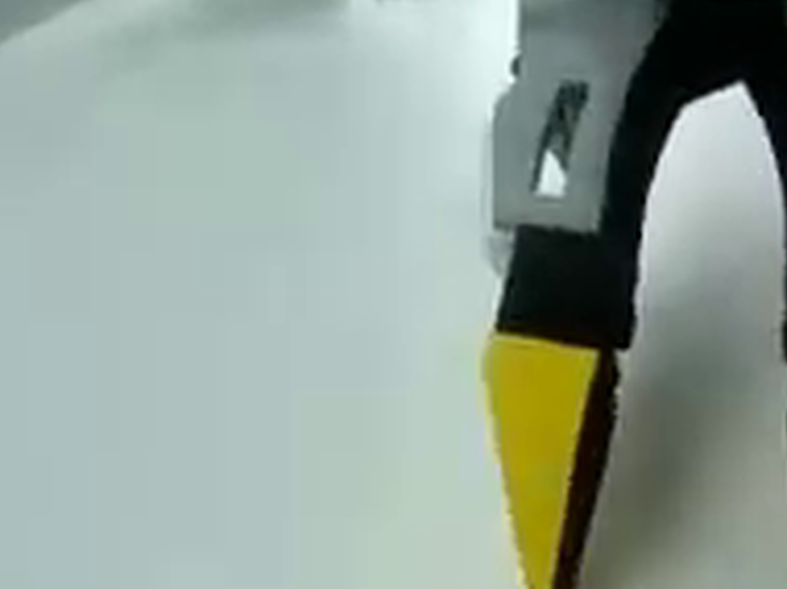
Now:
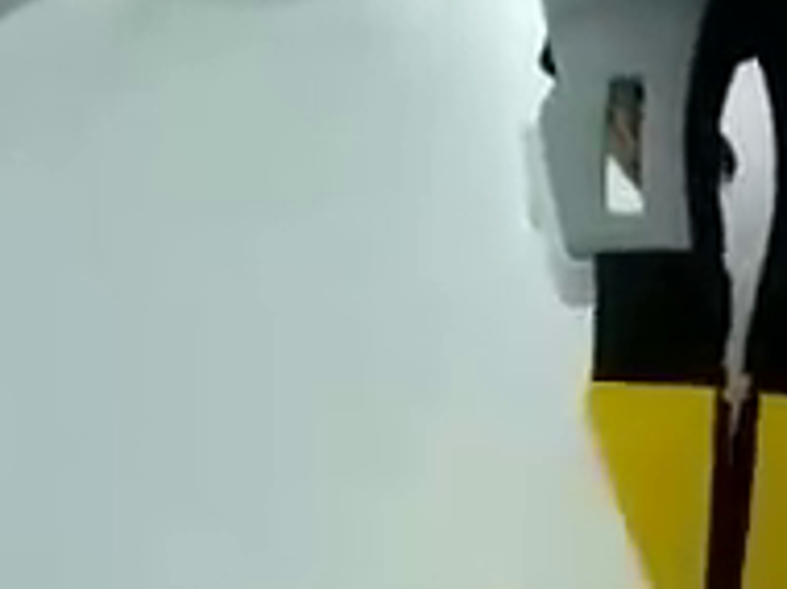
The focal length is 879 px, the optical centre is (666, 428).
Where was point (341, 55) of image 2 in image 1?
[326, 91]
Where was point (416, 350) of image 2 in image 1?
[403, 367]
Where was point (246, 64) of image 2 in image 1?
[232, 97]
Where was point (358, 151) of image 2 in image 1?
[344, 181]
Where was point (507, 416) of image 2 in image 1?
hidden
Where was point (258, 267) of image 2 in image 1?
[247, 289]
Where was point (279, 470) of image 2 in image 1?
[269, 478]
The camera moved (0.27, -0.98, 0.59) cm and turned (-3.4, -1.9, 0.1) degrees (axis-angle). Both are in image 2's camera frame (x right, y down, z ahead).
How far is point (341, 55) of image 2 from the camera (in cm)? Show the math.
Same point in image 1: (326, 91)
Lens distortion: too large to triangulate
Estimated depth ≈ 43.4 cm
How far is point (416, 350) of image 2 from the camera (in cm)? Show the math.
Same point in image 1: (403, 367)
Lens distortion: too large to triangulate
Estimated depth ≈ 23.0 cm
